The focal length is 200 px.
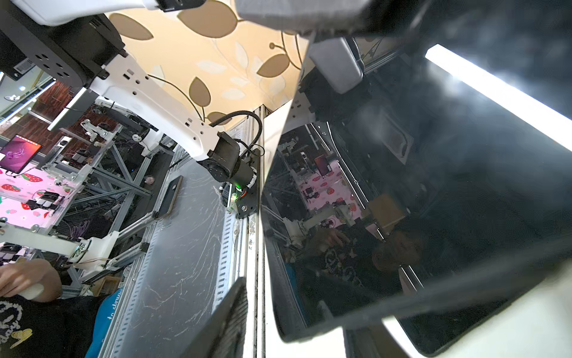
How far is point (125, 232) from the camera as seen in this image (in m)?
0.832

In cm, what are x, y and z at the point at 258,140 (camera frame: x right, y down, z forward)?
(-10.7, -10.0, 62.4)

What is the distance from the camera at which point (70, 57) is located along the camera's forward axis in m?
0.254

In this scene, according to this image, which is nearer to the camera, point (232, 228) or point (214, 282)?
point (214, 282)

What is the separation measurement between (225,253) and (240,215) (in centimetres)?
8.7

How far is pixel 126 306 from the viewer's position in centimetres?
58.8

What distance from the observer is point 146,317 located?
1.685ft

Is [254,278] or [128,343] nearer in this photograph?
[254,278]

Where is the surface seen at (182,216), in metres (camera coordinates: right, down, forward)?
(-0.368, 0.130, 0.662)

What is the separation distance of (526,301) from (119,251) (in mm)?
1153

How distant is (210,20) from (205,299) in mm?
656

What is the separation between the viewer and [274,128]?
61.1 centimetres

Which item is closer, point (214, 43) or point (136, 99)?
point (136, 99)

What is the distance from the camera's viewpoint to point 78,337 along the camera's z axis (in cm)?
71.0

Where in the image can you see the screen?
[433,186]

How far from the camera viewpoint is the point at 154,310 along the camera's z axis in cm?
50.8

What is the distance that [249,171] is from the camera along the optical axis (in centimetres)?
51.1

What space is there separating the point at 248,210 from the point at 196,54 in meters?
0.470
